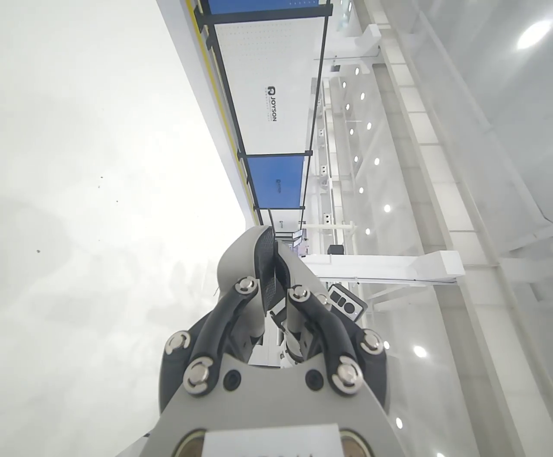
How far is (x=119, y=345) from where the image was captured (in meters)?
0.228

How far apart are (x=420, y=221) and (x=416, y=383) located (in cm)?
289.2

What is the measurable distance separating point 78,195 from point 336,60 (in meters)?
5.922

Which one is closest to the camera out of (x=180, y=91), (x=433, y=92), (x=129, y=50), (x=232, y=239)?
(x=129, y=50)

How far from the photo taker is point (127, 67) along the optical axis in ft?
0.765

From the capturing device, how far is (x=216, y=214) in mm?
535

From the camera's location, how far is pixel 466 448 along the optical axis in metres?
2.394

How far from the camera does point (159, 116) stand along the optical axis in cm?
29.6

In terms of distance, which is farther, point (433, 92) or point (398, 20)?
point (398, 20)

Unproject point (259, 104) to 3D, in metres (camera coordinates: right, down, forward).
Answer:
(-0.151, -1.439, 2.034)

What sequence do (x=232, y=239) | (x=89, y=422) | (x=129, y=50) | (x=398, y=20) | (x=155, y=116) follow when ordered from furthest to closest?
(x=398, y=20)
(x=232, y=239)
(x=155, y=116)
(x=129, y=50)
(x=89, y=422)

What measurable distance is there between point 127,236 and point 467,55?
489.8cm

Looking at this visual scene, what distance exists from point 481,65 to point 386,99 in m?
2.102

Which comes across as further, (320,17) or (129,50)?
(320,17)

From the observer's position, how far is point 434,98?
342.8cm

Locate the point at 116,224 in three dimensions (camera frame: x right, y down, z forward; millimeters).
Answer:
(-183, -20, 226)

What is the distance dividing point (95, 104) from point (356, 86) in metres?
6.953

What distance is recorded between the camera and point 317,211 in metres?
5.628

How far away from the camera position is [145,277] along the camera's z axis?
272mm

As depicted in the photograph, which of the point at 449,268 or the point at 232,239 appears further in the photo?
the point at 449,268

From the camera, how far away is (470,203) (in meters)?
2.960

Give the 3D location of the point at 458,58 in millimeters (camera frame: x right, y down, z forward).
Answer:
(2918, -2897, 2923)

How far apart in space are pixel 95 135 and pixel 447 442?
15.749 feet
